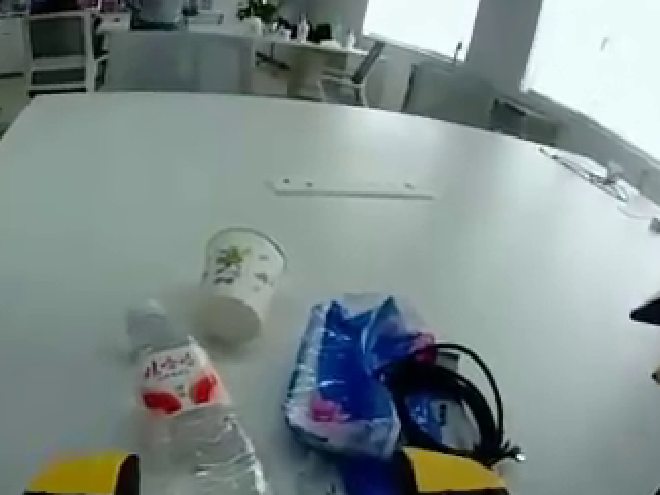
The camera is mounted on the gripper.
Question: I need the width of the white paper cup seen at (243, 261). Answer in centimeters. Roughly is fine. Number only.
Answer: 6

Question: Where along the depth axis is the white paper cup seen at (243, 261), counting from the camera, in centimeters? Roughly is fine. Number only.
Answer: 34

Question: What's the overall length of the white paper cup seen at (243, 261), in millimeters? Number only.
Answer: 97

